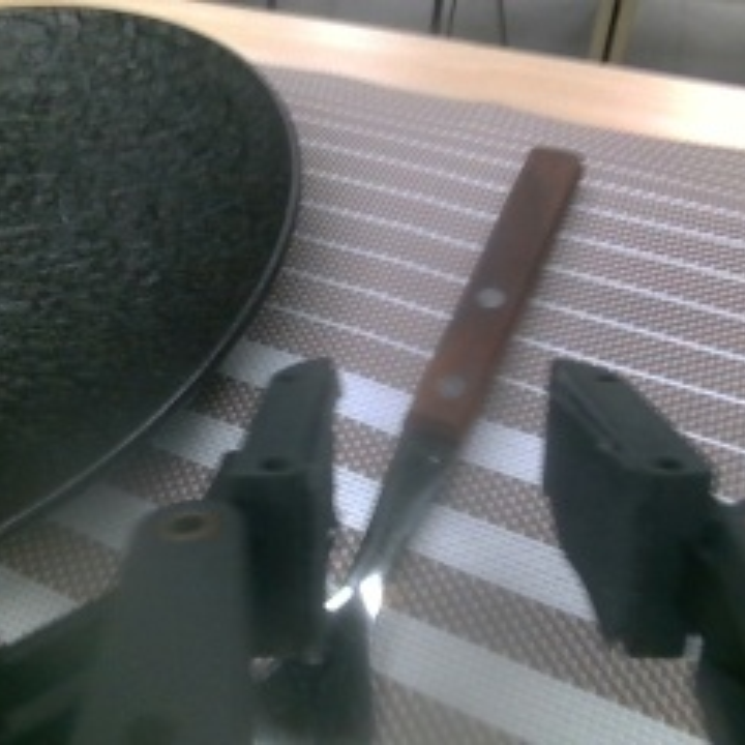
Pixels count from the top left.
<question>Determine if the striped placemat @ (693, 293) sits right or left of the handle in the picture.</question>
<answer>right</answer>
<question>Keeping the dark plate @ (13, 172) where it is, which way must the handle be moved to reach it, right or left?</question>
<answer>left</answer>
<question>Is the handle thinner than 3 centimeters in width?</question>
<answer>yes</answer>
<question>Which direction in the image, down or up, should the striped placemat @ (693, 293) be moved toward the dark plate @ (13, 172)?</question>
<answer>up</answer>
